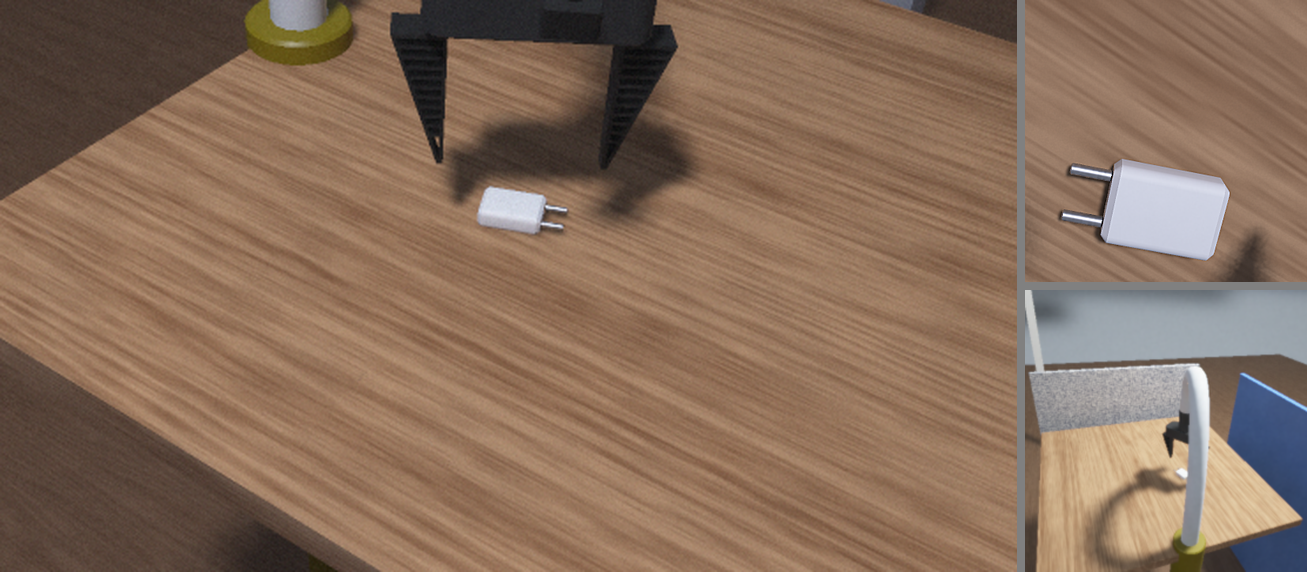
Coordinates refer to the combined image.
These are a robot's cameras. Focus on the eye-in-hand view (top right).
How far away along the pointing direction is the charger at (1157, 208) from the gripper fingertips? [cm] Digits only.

3.9

